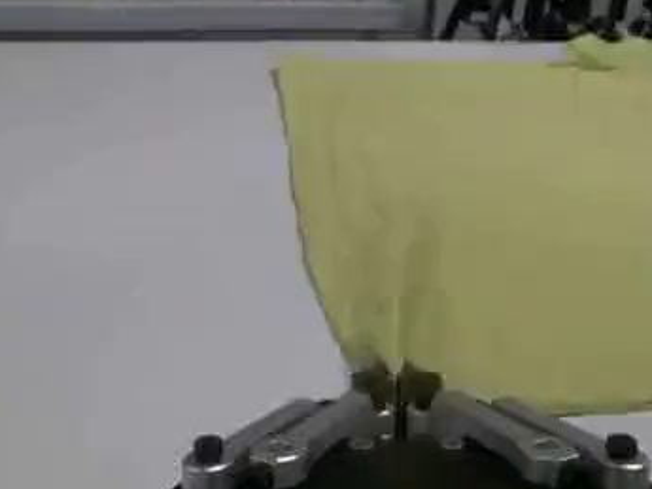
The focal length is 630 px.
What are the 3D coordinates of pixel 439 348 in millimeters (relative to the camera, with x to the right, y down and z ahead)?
(46, 42, 254)

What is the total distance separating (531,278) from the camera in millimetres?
293

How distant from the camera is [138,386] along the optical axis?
234 mm

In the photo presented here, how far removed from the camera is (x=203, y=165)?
1.285 feet

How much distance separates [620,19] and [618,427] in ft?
4.386

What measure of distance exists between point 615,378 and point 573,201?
14.5cm

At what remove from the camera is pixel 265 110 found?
472 mm

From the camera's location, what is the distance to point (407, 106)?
0.479 meters

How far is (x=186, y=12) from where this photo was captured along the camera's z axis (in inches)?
39.79

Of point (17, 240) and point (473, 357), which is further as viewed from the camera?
point (17, 240)

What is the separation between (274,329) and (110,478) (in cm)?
8.6

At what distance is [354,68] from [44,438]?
417 millimetres

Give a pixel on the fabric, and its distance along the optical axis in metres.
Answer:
[620, 212], 0.347 metres

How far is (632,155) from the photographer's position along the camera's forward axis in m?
0.415

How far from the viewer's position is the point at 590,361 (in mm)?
247

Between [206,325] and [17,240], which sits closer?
[206,325]

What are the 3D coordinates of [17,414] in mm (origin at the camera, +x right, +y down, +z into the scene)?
(-107, 59, 222)

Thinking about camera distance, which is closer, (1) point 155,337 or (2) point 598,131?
(1) point 155,337
